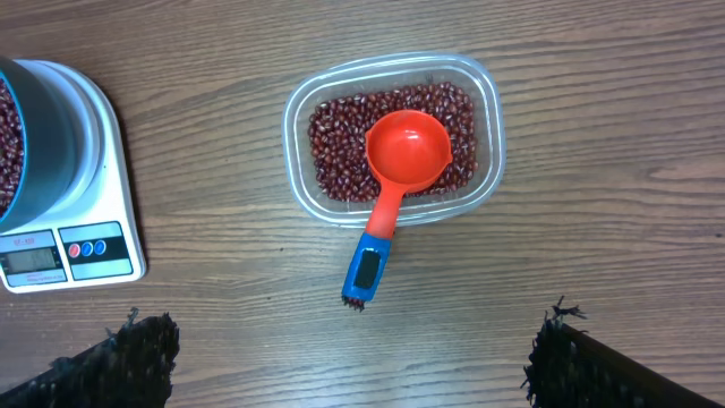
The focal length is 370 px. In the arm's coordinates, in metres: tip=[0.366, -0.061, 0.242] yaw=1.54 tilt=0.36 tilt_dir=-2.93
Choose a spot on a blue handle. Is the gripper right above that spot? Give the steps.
Blue handle: pixel (366, 270)
Spot straight below the gripper: (382, 233)
Gap right in the picture ≈ -0.010 m
Gap up in the picture ≈ -0.025 m
Picture right, in the arm's axes = (cos(yaw), sin(yaw)) = (cos(1.54), sin(1.54)) = (0.031, 1.000)
Picture up, in the arm's axes = (-sin(yaw), cos(yaw)) = (-1.000, 0.031)
Move = gap right · picture right + gap up · picture up = -0.010 · (0.031, 1.000) + (-0.025) · (-1.000, 0.031) = (0.025, -0.011) m
Goal = tip + move = (0.366, -0.061) + (0.025, -0.011) = (0.391, -0.072) m
Length of the move = √(0.025² + (-0.011)²) = 0.027 m
Lined up (within 0.02 m)? 0.027 ≥ 0.02, so no
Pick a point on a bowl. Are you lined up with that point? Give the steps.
Bowl: pixel (383, 73)
Spot straight below the gripper: (382, 233)
Gap right in the picture ≈ -0.001 m
Gap up in the picture ≈ 0.115 m
Picture right, in the arm's axes = (cos(yaw), sin(yaw)) = (cos(1.54), sin(1.54)) = (0.031, 1.000)
Picture up, in the arm's axes = (-sin(yaw), cos(yaw)) = (-1.000, 0.031)
Move = gap right · picture right + gap up · picture up = -0.001 · (0.031, 1.000) + 0.115 · (-1.000, 0.031) = (-0.115, 0.003) m
Goal = tip + move = (0.366, -0.061) + (-0.115, 0.003) = (0.251, -0.058) m
Length of the move = √((-0.115)² + 0.003²) = 0.115 m
Lined up (within 0.02 m)? 0.115 ≥ 0.02, so no
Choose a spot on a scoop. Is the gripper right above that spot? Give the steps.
Scoop: pixel (406, 137)
Spot straight below the gripper: (382, 233)
Gap right in the picture ≈ 0.017 m
Gap up in the picture ≈ 0.071 m
Picture right, in the arm's axes = (cos(yaw), sin(yaw)) = (cos(1.54), sin(1.54)) = (0.031, 1.000)
Picture up, in the arm's axes = (-sin(yaw), cos(yaw)) = (-1.000, 0.031)
Move = gap right · picture right + gap up · picture up = 0.017 · (0.031, 1.000) + 0.071 · (-1.000, 0.031) = (-0.070, 0.019) m
Goal = tip + move = (0.366, -0.061) + (-0.070, 0.019) = (0.296, -0.042) m
Length of the move = √((-0.070)² + 0.019²) = 0.073 m
Lined up (within 0.02 m)? 0.073 ≥ 0.02, so no
